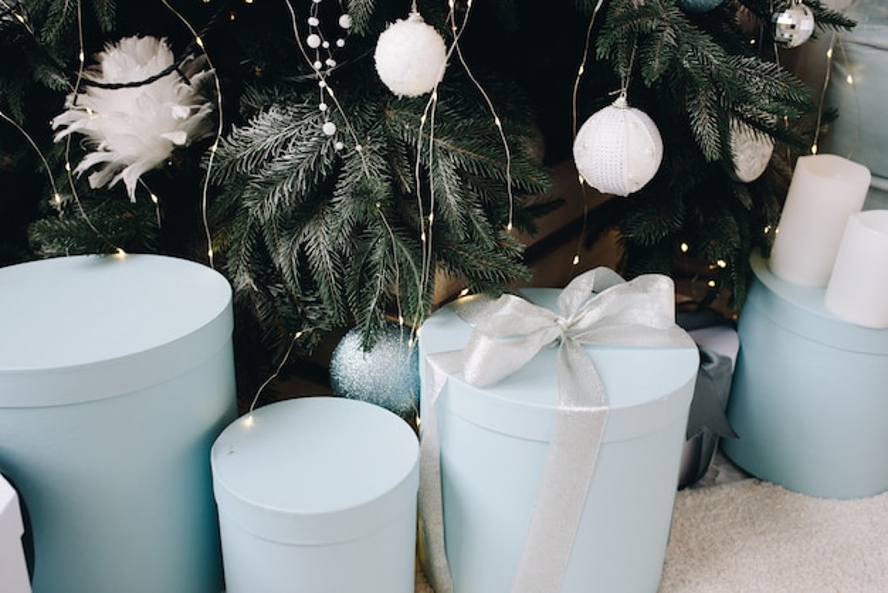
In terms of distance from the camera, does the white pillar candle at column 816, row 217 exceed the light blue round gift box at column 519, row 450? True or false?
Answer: True.
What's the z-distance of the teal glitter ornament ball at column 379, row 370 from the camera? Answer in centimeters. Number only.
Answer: 126.6
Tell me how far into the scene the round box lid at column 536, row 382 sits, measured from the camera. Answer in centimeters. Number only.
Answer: 116.6
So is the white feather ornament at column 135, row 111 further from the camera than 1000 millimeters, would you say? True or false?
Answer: True.
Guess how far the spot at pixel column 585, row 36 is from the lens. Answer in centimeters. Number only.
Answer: 136.0
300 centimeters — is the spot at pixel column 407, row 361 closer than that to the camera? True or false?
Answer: True.
